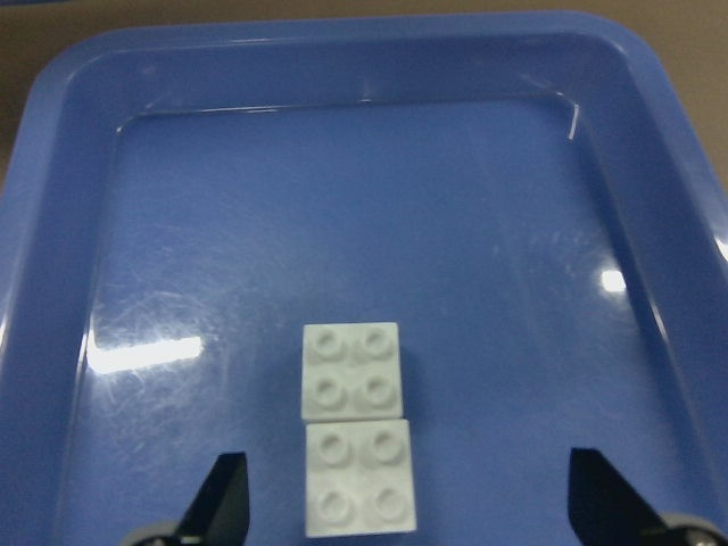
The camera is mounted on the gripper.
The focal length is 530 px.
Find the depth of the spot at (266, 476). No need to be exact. 175 mm
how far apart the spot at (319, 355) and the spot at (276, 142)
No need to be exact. 111 mm
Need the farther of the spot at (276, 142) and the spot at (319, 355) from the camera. the spot at (276, 142)
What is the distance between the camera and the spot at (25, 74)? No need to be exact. 256 mm
